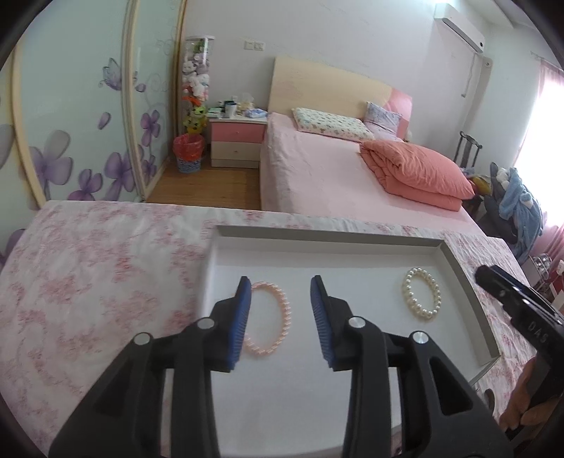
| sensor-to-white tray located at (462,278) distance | 21.9cm. |
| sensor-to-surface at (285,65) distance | 147.6cm. |
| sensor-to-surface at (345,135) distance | 152.2cm. |
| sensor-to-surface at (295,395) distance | 13.3cm. |
